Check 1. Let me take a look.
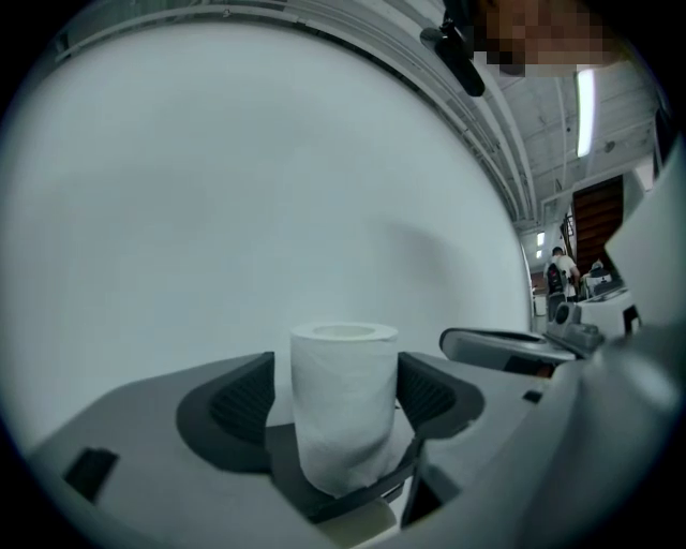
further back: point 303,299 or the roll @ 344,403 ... point 303,299
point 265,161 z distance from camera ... 6.3 in
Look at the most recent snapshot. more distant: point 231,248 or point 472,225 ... point 472,225
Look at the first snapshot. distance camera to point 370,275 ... 8.0 in
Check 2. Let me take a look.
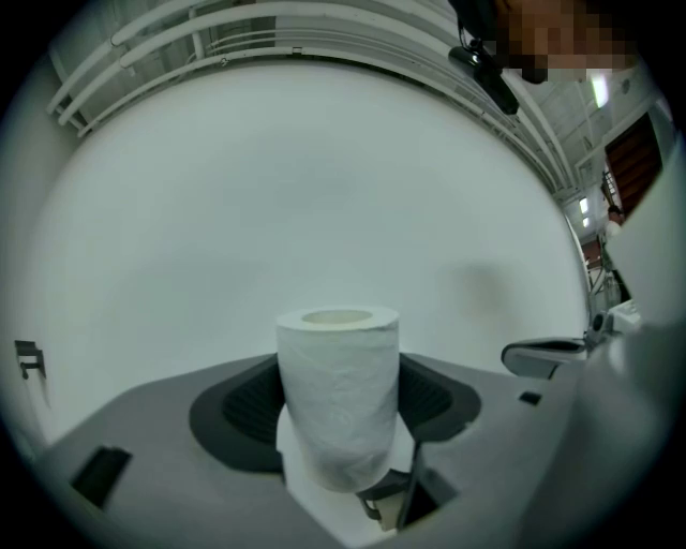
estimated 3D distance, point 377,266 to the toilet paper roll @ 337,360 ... 7.1 in
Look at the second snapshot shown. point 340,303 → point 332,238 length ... 3.6 in
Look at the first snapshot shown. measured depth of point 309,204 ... 7.1 in
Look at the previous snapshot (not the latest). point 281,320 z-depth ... 5.8 in
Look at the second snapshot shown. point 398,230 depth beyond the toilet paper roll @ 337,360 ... 7.5 in
